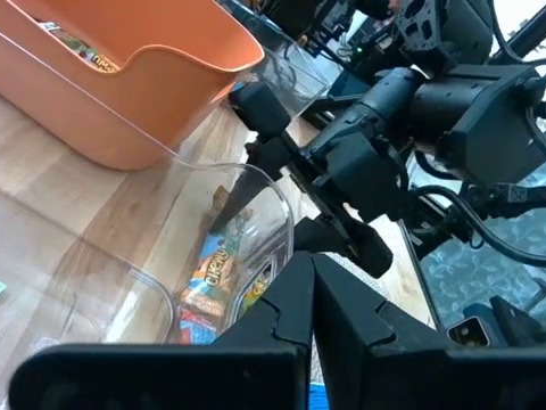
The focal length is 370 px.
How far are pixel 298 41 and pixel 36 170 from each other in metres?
0.506

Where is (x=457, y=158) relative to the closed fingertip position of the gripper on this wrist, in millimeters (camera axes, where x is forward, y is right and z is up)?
(109, 98, 48)

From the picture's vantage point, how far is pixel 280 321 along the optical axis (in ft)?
0.211

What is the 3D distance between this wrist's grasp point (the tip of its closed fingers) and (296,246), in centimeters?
19.2

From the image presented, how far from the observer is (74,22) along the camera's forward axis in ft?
1.273

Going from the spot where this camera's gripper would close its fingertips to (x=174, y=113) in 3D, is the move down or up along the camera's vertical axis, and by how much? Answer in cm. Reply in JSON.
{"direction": "up", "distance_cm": 8.2}

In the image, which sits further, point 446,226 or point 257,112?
point 446,226

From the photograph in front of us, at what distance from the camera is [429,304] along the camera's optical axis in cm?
48.5

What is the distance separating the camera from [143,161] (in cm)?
28.0

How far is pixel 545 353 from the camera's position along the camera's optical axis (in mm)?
34

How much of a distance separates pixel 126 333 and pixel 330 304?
0.165 meters

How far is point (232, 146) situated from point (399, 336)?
0.399 metres

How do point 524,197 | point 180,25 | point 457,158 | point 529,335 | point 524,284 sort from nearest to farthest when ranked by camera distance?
point 457,158 < point 180,25 < point 524,197 < point 529,335 < point 524,284

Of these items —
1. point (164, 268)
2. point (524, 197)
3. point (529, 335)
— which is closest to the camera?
point (164, 268)

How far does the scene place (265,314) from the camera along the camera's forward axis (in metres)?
0.067

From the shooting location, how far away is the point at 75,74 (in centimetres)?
23.1

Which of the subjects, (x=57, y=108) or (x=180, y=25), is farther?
(x=180, y=25)

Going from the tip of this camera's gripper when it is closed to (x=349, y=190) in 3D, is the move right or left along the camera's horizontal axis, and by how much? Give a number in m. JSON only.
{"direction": "right", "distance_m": 0.038}

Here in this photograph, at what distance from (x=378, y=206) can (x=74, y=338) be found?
0.195 metres

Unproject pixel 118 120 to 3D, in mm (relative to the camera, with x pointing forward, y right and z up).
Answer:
(250, -103, 57)

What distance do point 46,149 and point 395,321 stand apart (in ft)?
0.899

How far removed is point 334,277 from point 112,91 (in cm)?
20.8

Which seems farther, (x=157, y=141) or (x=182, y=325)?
(x=157, y=141)

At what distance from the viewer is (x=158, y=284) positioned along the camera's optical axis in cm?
23.9

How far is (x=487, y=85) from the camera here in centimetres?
22.0

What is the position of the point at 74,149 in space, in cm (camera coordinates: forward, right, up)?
(27.7, -14.8, 4.1)

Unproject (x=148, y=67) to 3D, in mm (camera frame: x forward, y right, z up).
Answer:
(222, -74, 82)
